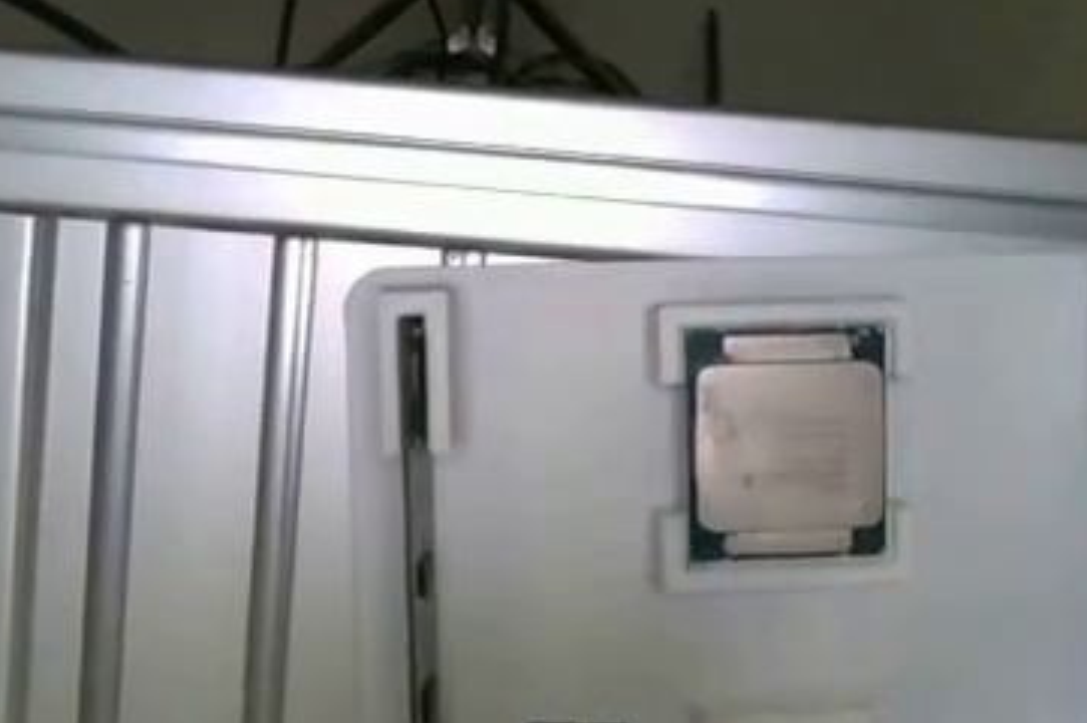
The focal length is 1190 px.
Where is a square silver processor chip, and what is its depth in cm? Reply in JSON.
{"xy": [787, 438], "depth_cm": 26.2}
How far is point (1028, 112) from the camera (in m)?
1.120
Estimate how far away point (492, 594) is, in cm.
27.6
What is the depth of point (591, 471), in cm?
27.5
